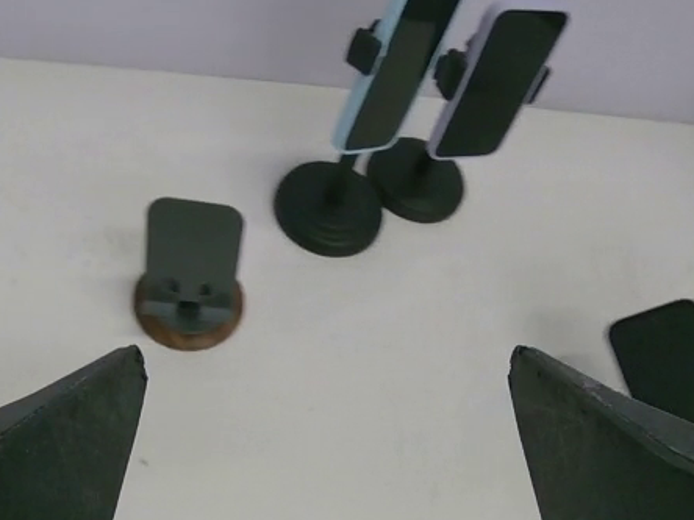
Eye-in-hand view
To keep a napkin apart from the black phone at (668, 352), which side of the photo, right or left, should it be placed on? left
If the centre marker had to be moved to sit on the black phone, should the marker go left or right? right
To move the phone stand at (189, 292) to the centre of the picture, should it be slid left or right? right
